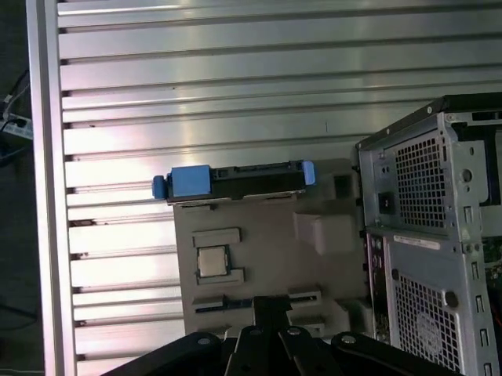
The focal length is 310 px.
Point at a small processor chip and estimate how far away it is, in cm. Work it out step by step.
Pixel: (210, 262)
Edge pixels: (198, 263), (228, 260)
Size in the image = sqrt((228 - 198)^2 + (263 - 260)^2) = 30 px
Actual size: about 3.5 cm
Distance = focal length * actual size / size in the image = 310 * 3.5 / 30 = 36.2 cm
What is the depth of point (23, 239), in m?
1.18
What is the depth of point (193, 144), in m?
0.38
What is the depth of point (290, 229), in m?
0.37
